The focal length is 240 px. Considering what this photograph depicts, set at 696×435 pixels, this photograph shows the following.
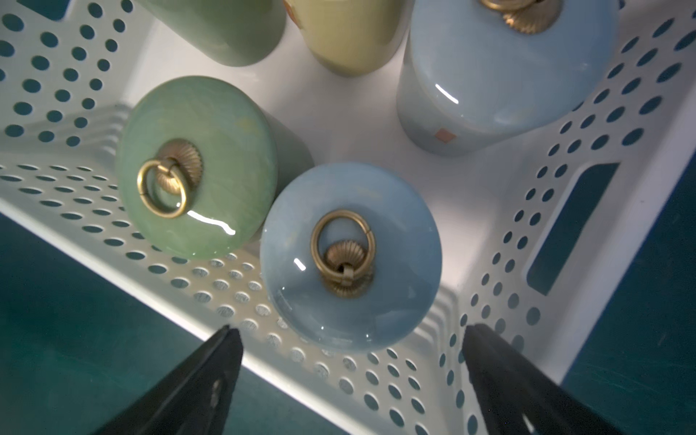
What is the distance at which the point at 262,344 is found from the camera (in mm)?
119

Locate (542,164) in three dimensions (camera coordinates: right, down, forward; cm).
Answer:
(13.7, -2.8, 17.0)

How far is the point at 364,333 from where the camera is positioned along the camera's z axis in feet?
0.321

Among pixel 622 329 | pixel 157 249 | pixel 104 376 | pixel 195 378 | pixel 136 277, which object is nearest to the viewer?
pixel 195 378

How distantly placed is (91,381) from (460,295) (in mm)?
328

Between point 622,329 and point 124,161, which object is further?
point 622,329

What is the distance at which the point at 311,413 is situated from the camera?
8.01 inches

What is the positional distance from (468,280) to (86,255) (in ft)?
0.755

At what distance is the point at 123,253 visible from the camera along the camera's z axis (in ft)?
0.418

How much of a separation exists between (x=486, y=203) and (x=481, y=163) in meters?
0.028

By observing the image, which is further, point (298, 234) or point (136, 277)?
point (136, 277)

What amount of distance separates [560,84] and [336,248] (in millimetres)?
104

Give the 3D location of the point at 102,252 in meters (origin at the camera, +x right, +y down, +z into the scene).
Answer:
(-0.123, 0.021, 0.122)

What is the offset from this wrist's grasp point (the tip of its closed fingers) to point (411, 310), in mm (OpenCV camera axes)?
(26, -12, 4)

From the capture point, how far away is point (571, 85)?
93mm

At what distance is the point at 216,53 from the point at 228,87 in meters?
0.103

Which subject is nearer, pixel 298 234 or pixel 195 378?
pixel 195 378

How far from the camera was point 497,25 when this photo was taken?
0.301ft

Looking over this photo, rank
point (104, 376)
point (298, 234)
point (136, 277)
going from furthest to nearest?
point (104, 376), point (136, 277), point (298, 234)

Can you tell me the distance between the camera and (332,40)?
148mm

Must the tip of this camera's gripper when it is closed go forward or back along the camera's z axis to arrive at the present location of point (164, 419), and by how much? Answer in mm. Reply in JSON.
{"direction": "back", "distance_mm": 36}

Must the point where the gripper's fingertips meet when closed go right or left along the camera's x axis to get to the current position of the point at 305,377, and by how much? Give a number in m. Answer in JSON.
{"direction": "left", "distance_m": 0.020}

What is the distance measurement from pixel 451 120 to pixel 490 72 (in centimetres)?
2.2

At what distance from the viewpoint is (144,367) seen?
0.214 m

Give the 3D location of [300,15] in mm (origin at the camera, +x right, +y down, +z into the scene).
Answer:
(-26, -99, 135)

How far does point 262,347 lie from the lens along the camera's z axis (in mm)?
118

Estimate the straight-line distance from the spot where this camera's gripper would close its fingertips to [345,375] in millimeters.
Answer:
43
